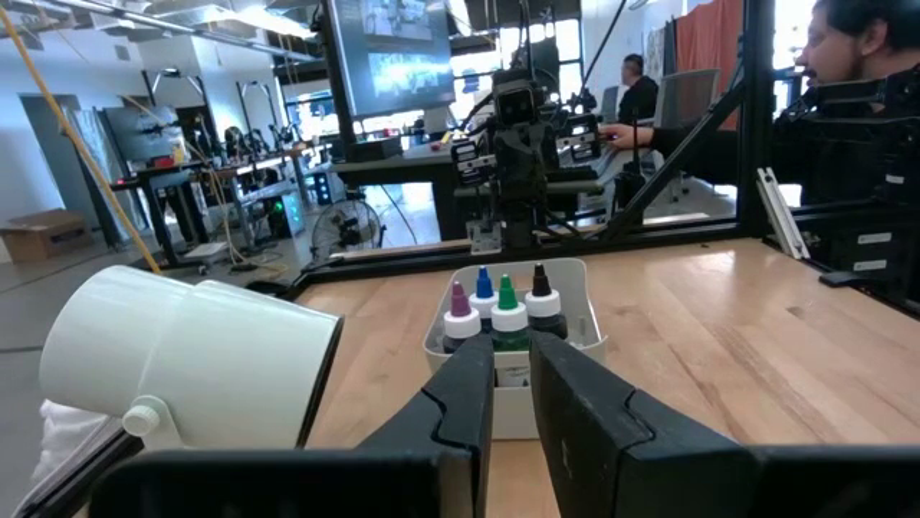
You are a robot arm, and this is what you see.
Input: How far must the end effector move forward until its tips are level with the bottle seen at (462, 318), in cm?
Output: Roughly 21.7 centimetres.
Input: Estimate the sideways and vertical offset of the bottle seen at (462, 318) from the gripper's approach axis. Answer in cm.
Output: 1.2 centimetres to the left, then 10.1 centimetres down.
